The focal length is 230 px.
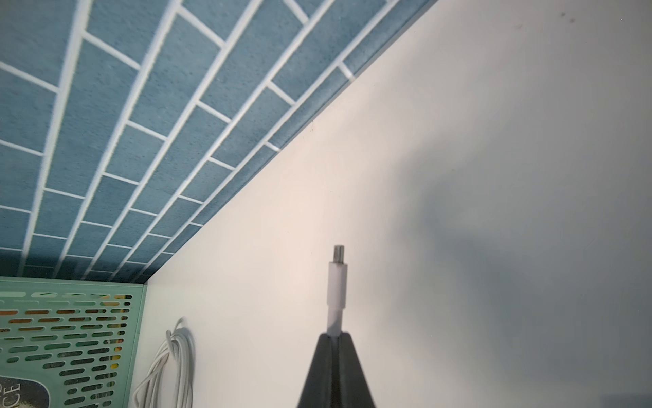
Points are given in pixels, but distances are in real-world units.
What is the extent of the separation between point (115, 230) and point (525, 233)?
0.514 metres

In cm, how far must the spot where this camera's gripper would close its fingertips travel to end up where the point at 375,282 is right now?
6.5

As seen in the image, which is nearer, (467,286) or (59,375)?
(467,286)

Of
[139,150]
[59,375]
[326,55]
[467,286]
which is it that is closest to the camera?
[467,286]

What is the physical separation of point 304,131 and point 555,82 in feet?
0.669

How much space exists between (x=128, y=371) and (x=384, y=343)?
0.492 m

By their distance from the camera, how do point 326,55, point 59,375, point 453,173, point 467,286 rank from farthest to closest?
point 59,375
point 326,55
point 453,173
point 467,286

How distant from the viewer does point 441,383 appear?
11.4 cm

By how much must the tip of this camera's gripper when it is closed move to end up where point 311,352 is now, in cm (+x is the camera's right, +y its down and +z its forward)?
(-1.3, 4.7, 7.4)

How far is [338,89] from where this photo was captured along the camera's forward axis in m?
0.244

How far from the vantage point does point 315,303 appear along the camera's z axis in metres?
0.181

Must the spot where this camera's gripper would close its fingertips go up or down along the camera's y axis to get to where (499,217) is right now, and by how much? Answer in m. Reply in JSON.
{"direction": "up", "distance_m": 0.047}

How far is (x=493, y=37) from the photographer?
147 mm

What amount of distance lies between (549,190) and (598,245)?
27mm

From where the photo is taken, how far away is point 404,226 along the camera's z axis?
15.0 cm

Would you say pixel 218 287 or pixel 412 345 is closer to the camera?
pixel 412 345

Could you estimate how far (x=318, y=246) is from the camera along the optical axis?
196 millimetres

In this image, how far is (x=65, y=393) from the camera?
1.099ft

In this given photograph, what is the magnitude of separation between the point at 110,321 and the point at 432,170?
22.11 inches

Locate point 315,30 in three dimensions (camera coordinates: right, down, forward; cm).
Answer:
(-1.1, -15.0, 20.4)

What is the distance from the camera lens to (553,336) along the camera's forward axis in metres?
0.095

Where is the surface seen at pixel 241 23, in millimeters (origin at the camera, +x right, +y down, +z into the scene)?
(-73, -145, 191)

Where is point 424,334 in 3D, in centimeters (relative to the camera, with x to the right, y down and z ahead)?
(5.3, 6.3, 12.5)

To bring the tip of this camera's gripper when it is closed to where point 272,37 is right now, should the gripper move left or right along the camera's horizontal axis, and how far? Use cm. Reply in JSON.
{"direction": "left", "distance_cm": 5.0}

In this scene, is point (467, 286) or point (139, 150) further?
point (139, 150)

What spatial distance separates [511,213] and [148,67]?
11.54 inches

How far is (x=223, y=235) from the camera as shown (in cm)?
31.6
